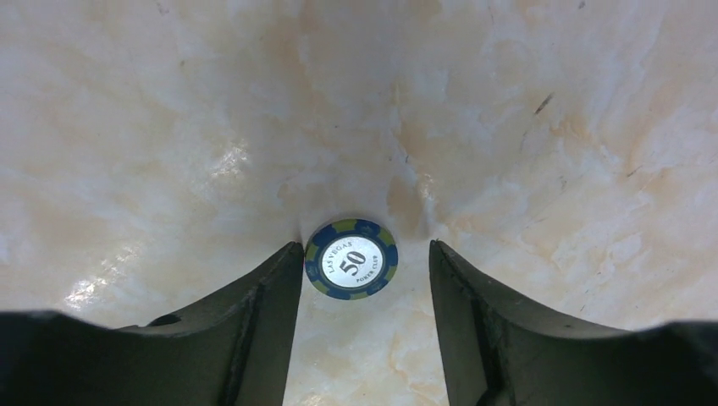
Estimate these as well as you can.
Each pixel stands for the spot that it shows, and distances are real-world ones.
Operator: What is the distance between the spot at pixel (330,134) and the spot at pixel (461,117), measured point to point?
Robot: approx 5 centimetres
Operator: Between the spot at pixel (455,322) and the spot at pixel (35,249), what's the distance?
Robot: Looks like 16 centimetres.
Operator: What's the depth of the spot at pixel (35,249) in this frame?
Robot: It's 14 centimetres away.
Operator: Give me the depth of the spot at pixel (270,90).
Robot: It's about 12 centimetres away.
